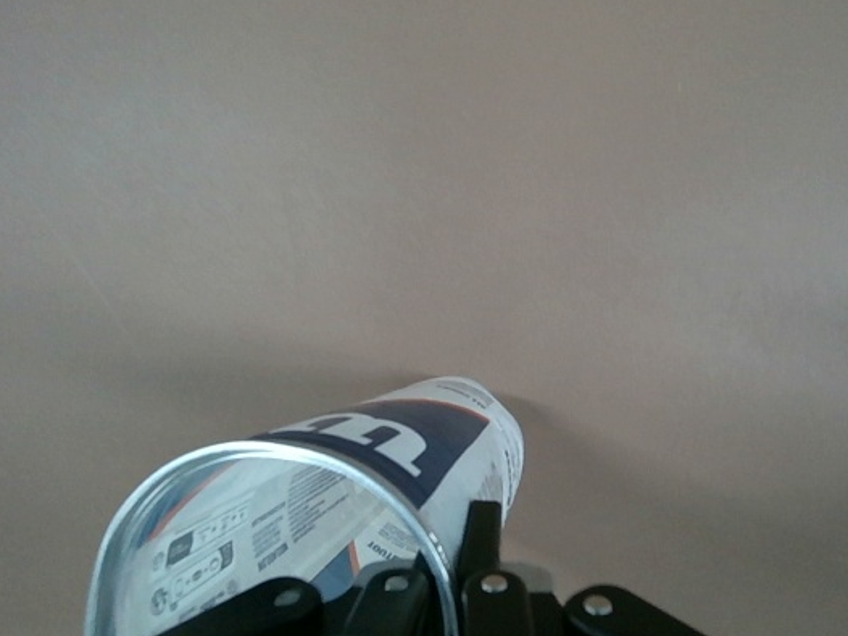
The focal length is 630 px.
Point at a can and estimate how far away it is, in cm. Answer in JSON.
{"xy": [332, 494], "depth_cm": 21.2}
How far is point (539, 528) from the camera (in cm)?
34.9
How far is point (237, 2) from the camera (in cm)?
35.5
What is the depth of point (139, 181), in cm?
35.7
